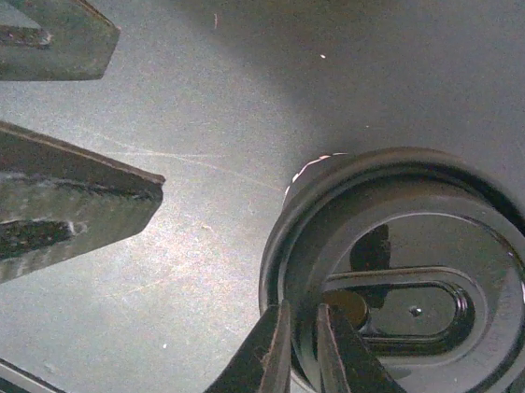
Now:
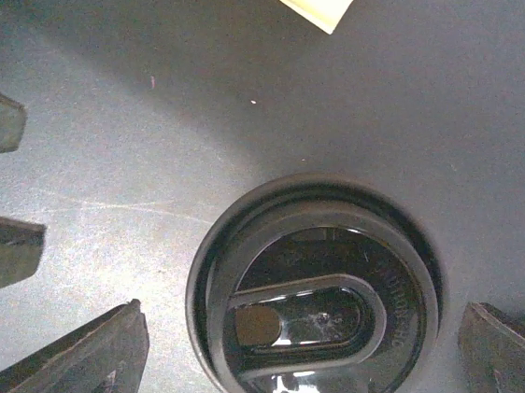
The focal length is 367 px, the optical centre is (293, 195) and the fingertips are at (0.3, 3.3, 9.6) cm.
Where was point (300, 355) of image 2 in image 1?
[384, 346]
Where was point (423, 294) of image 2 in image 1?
out of view
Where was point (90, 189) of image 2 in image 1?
[137, 133]
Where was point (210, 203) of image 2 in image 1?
[263, 162]
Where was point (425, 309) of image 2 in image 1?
out of view
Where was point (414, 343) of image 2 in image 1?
[510, 348]
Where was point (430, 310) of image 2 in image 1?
out of view
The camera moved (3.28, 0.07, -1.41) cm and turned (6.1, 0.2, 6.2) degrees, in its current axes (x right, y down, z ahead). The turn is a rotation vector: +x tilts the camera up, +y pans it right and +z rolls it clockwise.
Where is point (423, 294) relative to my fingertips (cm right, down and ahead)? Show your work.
Same point in image 1: out of view, so can't triangulate
Estimated depth ≈ 11.7 cm
Right of the camera = (x − centre x) × depth ÷ focal length = (423 − 293) × 11.7 ÷ 367 = 4.1 cm
Down from the camera = (y − centre y) × depth ÷ focal length = (294 − 195) × 11.7 ÷ 367 = 3.2 cm
From the fingertips = (right, down, depth) − fingertips = (4.1, 3.2, 11.7) − (0.3, 3.3, 9.6) = (3.8, -0.1, 2.1) cm
If I closed now, would that point be between the fingertips? no
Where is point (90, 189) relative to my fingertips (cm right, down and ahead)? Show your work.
Same point in image 1: (137, 133)
Lens distortion: small
Without the rotation = (137, 133) rotated by (-6.1, -0.2, -6.2) degrees = (133, 190)
Parallax in x = 133 − 90 = 43 px
Pixels from centre = 133 − 293 = -160 px
Depth = (focal length × move right − pixels from centre × move ahead) ÷ parallax = (367 × 3.28 − (-160) × (-1.41)) ÷ 43 = (1203.76 − 225.6) ÷ 43 = 978.16 ÷ 43 = 22.7 cm
Right of the camera = (x − centre x) × depth ÷ focal length = (90 − 293) × 22.7 ÷ 367 = -12.6 cm
Down from the camera = (y − centre y) × depth ÷ focal length = (189 − 195) × 22.7 ÷ 367 = -0.4 cm
From the fingertips = (right, down, depth) − fingertips = (-12.6, -0.4, 22.7) − (0.3, 3.3, 9.6) = (-12.9, -3.7, 13.1) cm
If I closed now, would that point be between the fingertips? no
